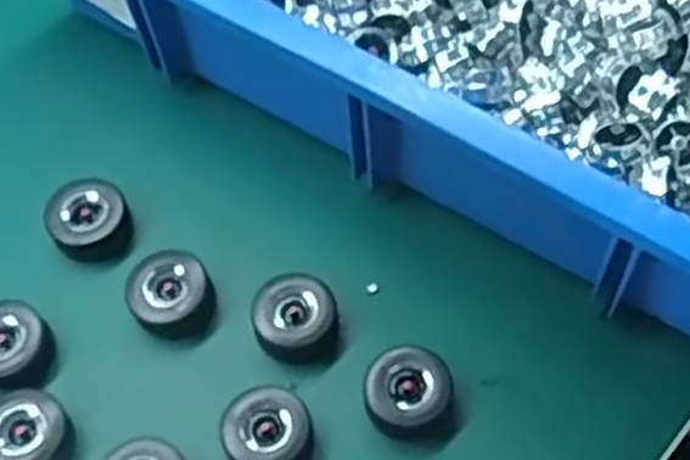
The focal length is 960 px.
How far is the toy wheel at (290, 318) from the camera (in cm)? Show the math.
Opposite edges: (295, 273), (295, 363)
Physical span ≈ 4.1 cm
Span in the image = 363 - 273 = 90 px
Depth = focal length · physical span / span in the image = 960 · 4.1 / 90 = 43.7 cm
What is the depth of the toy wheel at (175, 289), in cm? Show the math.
Opposite edges: (124, 295), (216, 295)
Physical span ≈ 4.2 cm
Span in the image = 216 - 124 = 92 px
Depth = focal length · physical span / span in the image = 960 · 4.2 / 92 = 43.8 cm
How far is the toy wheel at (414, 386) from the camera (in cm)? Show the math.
Opposite edges: (407, 345), (407, 438)
Physical span ≈ 4.1 cm
Span in the image = 438 - 345 = 93 px
Depth = focal length · physical span / span in the image = 960 · 4.1 / 93 = 42.3 cm
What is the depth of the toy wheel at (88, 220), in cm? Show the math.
Opposite edges: (43, 220), (132, 220)
Physical span ≈ 4.3 cm
Span in the image = 132 - 43 = 89 px
Depth = focal length · physical span / span in the image = 960 · 4.3 / 89 = 46.4 cm
